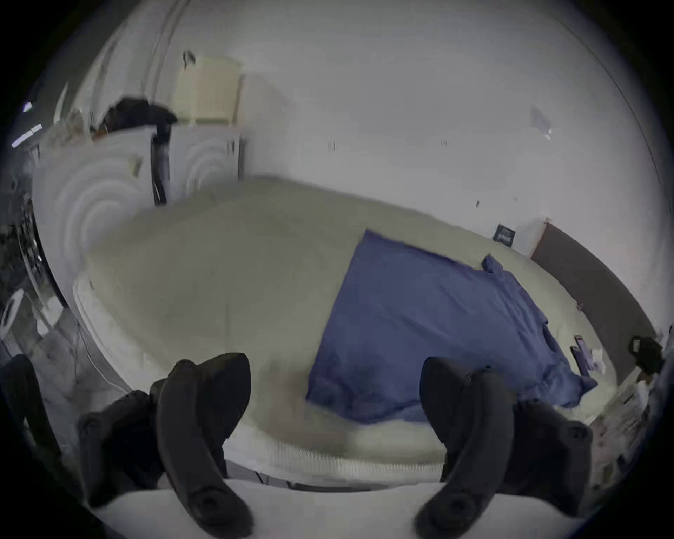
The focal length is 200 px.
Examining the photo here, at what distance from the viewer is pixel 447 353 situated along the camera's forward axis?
0.272 m

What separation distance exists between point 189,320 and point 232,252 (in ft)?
0.607

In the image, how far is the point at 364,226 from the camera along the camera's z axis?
642mm

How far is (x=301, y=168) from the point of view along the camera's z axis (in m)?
1.158

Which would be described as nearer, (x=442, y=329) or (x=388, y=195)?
(x=442, y=329)

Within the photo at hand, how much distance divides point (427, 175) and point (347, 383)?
119.0 cm

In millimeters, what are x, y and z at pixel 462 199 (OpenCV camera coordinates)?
(777, -445, 1037)

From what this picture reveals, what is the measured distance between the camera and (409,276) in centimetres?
43.2

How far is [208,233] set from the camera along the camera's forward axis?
16.71 inches

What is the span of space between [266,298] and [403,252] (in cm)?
37.9

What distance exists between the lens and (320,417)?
173 millimetres

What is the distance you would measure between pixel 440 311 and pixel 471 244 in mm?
654

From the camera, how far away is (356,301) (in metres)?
0.337

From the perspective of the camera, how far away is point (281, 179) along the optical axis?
1.108 metres

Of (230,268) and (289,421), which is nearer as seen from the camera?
(289,421)

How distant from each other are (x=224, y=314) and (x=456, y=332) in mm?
391

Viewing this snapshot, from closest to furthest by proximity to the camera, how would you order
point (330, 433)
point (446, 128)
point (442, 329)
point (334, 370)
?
point (330, 433) → point (334, 370) → point (442, 329) → point (446, 128)

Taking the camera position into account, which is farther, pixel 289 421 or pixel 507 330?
pixel 507 330

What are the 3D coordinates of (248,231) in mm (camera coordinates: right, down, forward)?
(-225, -98, 465)

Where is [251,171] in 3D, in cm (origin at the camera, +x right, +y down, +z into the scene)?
(-61.0, -70.6, 122.5)

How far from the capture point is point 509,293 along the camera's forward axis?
451 millimetres

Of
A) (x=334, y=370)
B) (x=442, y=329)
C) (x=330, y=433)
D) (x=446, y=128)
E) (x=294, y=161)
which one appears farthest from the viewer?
(x=294, y=161)

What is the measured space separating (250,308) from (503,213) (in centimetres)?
150.2
